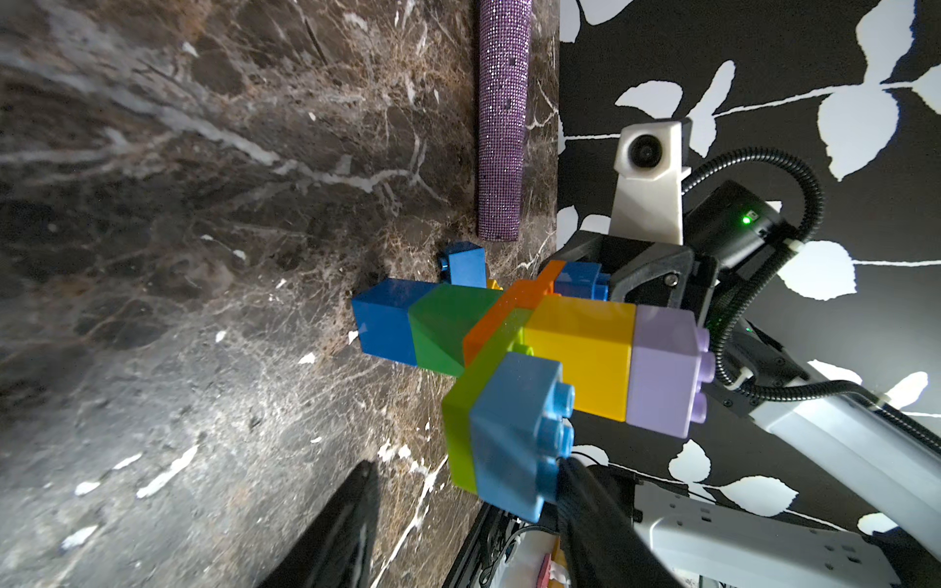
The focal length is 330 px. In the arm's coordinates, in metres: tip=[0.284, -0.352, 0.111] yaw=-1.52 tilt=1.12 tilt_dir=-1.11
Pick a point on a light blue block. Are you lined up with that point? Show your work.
Light blue block: at (521, 435)
Where the gripper would land, going straight down: (462, 471)
Gap right in the picture ≈ 0.000 m
Gap up in the picture ≈ 0.015 m
Picture right, in the arm's axes = (cos(yaw), sin(yaw)) = (cos(-1.52), sin(-1.52)) = (0.051, -0.999)
Picture up, in the arm's axes = (-sin(yaw), cos(yaw)) = (0.999, 0.051)
Move = gap right · picture right + gap up · picture up = 0.000 · (0.051, -0.999) + 0.015 · (0.999, 0.051) = (0.015, 0.001) m
New position = tip + move = (0.284, -0.352) + (0.015, 0.001) = (0.299, -0.351) m
Distance to move = √(0.015² + 0.001²) = 0.015 m
Lined up (within 0.02 m)? 0.015 < 0.02, so yes
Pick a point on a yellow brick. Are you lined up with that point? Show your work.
Yellow brick: at (576, 331)
Where the gripper would land, going straight down: (462, 471)
Gap right in the picture ≈ 0.047 m
Gap up in the picture ≈ 0.031 m
Picture right, in the arm's axes = (cos(yaw), sin(yaw)) = (cos(-1.52), sin(-1.52)) = (0.051, -0.999)
Picture up, in the arm's axes = (-sin(yaw), cos(yaw)) = (0.999, 0.051)
Move = gap right · picture right + gap up · picture up = 0.047 · (0.051, -0.999) + 0.031 · (0.999, 0.051) = (0.033, -0.045) m
New position = tip + move = (0.284, -0.352) + (0.033, -0.045) = (0.317, -0.397) m
Distance to move = √(0.033² + (-0.045)²) = 0.056 m
Lined up (within 0.02 m)? 0.056 ≥ 0.02, so no
